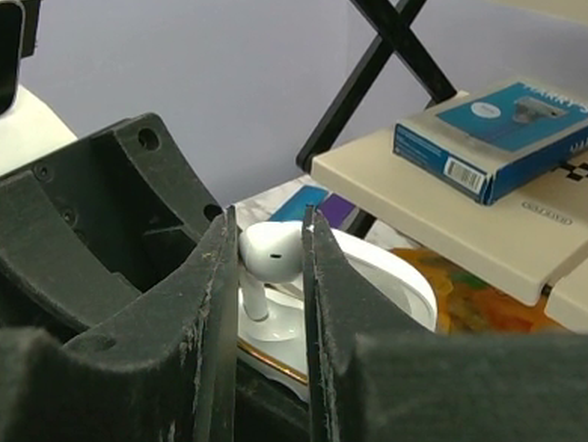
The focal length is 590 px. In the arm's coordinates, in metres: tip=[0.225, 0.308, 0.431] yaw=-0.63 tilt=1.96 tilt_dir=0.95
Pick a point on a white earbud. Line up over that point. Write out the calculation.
White earbud: at (269, 242)
Where the gripper would land: (273, 295)
Offset right in the image ≈ -0.001 m
Offset up in the image ≈ -0.011 m (measured in the arm's xy plane; from this camera angle, the point appears above the landing spot)
Image right, in the arm's axes = (cos(yaw), sin(yaw)) = (cos(-0.63), sin(-0.63)) = (0.808, -0.589)
Image up, in the arm's axes = (-sin(yaw), cos(yaw)) = (0.589, 0.808)
Move = offset right · image right + offset up · image up = -0.001 · (0.808, -0.589) + (-0.011) · (0.589, 0.808) = (-0.007, -0.008) m
New position = tip + move = (0.225, 0.308) + (-0.007, -0.008) = (0.218, 0.300) m
Distance to move = √((-0.007)² + (-0.008)²) = 0.011 m
Lined up before the move (within 0.02 m)? 0.011 < 0.02, so yes
